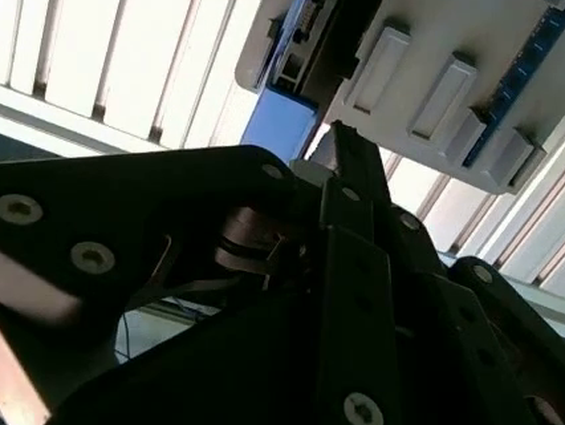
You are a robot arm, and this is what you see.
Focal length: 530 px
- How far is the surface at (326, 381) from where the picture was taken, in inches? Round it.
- Looks like 3 in.
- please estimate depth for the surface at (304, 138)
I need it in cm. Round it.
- Its depth is about 19 cm.
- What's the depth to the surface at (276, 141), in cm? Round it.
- It's roughly 19 cm from the lens.
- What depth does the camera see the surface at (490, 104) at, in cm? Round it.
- Approximately 32 cm.
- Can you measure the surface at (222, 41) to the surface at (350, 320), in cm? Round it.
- They're about 28 cm apart.
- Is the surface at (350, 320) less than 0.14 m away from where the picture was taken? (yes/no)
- Yes
